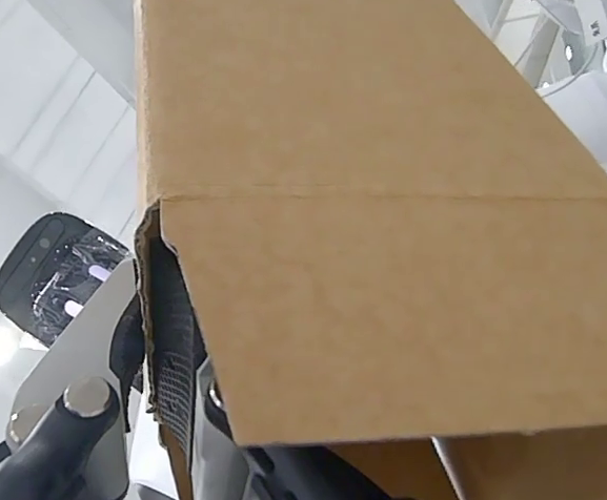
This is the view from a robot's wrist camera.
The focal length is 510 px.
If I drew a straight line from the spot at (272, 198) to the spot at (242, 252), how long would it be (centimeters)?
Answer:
Straight line: 1.3 centimeters.
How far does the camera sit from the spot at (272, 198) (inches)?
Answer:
I'd say 3.5 inches.
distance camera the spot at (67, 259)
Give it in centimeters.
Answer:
51.9 centimeters or so.
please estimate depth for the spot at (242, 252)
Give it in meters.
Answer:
Depth: 0.080 meters.
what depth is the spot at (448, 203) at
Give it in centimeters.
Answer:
Maybe 9.6 centimeters.
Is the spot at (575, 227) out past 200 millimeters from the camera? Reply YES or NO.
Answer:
NO
